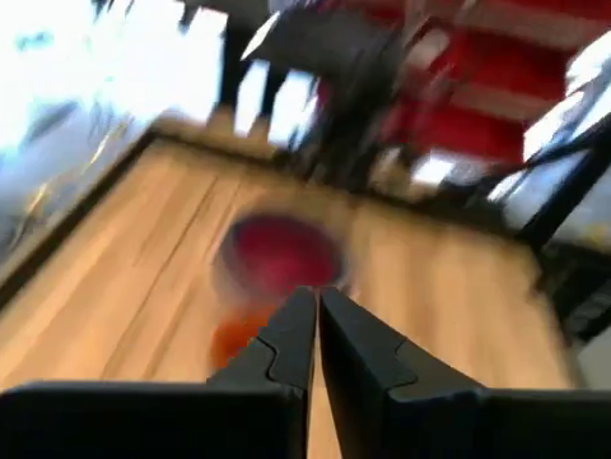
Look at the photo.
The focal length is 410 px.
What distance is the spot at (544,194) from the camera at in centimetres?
75.8 cm
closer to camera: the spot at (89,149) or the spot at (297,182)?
the spot at (297,182)
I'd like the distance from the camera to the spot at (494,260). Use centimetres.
75.6 cm
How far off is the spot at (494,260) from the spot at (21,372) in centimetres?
73.0 cm
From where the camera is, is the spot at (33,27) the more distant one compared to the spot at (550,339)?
yep
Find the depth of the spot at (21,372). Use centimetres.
41.1 cm
